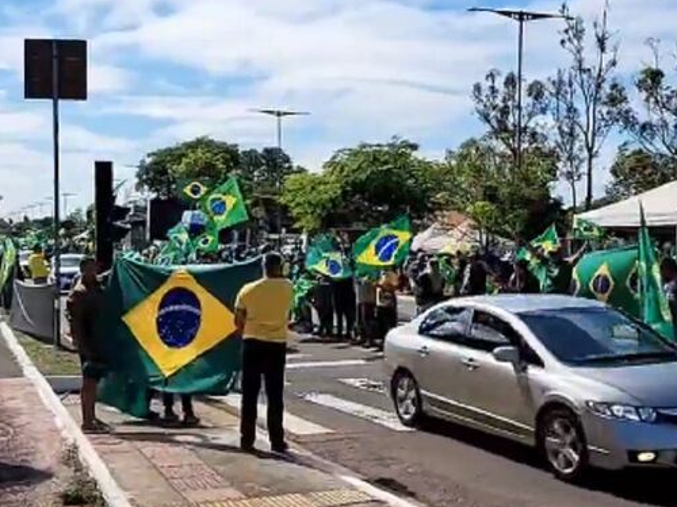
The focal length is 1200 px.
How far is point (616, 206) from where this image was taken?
2858 centimetres

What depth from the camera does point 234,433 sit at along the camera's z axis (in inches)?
459

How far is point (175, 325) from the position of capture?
12.1m

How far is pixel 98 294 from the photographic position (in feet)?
38.9

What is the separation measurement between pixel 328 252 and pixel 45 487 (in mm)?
14045

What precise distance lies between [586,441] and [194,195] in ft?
58.8

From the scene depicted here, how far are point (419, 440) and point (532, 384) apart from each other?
1.88 metres

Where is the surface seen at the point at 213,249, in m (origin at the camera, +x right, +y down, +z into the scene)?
(-2.58, -0.08, 24.87)

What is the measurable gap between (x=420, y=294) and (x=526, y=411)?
10.2 m

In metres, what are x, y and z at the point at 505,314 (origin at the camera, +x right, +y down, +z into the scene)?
(1.55, 0.56, 11.04)

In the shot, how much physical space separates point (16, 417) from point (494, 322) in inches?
196

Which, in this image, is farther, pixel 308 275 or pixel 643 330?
pixel 308 275

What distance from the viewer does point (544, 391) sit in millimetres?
9958

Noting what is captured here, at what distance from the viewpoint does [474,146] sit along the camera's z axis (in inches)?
2030

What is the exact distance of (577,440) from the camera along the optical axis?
31.2ft

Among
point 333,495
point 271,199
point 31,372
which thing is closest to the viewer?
point 333,495

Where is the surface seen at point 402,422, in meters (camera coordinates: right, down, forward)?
(0.67, 1.76, 12.49)

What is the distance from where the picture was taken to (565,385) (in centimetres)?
973

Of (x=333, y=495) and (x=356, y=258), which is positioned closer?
(x=333, y=495)

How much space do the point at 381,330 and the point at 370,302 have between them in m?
0.58

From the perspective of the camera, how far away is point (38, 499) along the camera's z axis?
8581mm

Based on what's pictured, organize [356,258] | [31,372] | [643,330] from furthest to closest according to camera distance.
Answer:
[356,258]
[31,372]
[643,330]

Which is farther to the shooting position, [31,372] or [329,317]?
[329,317]
